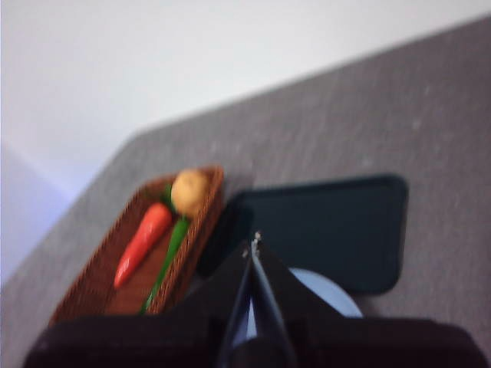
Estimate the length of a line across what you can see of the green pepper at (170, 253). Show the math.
Actual size ≈ 13.2 cm
Endpoints: (149, 305), (185, 218)
Size in the image = sqrt((185 - 149)^2 + (305 - 218)^2) = 94 px
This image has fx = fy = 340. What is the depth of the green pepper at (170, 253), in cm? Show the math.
Distance = focal length * actual size / size in the image = 340 * 13.2 / 94 = 47.7 cm
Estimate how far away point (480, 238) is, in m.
0.325
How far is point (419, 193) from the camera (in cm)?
39.4
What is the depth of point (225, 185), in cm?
60.9
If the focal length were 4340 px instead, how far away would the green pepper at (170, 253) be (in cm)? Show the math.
Distance = focal length * actual size / size in the image = 4340 * 13.2 / 94 = 609.4 cm
